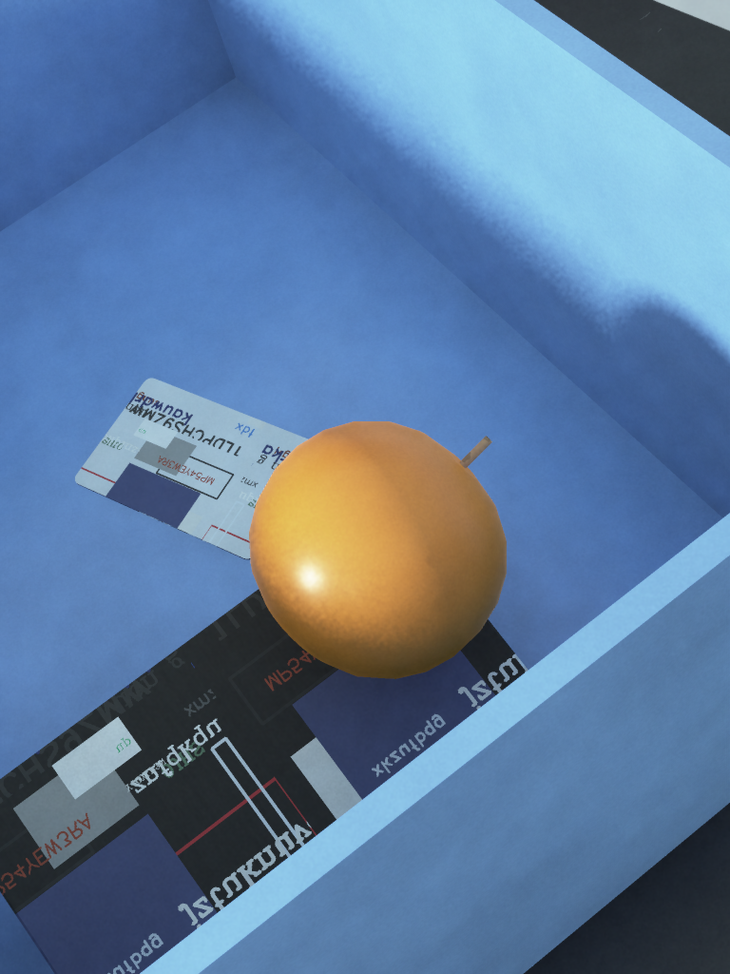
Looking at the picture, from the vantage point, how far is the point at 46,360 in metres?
0.564

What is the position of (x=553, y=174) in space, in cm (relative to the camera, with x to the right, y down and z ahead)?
(5.7, -9.5, 41.1)

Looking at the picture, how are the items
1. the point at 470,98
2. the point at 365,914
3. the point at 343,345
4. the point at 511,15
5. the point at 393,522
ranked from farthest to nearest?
the point at 343,345, the point at 470,98, the point at 511,15, the point at 393,522, the point at 365,914

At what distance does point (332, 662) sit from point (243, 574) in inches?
5.37

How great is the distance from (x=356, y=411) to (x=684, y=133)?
209mm

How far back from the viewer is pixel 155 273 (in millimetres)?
578

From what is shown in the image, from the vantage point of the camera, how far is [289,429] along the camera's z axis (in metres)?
0.521

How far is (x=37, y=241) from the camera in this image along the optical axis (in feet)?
1.975

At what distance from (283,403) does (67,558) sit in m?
0.101

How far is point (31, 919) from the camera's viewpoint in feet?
1.259

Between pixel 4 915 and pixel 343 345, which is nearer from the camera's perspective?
pixel 4 915

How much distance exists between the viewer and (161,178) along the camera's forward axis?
1.992 feet

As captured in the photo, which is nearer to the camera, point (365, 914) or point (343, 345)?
point (365, 914)

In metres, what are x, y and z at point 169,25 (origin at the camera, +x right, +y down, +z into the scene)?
(-0.085, -0.202, 0.592)

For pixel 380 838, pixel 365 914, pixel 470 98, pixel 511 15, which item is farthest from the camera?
pixel 470 98

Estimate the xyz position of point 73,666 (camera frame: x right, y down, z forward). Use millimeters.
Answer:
(-104, 64, 486)

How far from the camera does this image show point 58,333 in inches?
22.47

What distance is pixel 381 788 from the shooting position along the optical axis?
264 mm

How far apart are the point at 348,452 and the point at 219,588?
0.153 m

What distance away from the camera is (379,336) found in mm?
536

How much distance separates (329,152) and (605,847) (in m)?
0.335

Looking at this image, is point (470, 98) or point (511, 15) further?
point (470, 98)

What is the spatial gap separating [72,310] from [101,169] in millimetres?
81
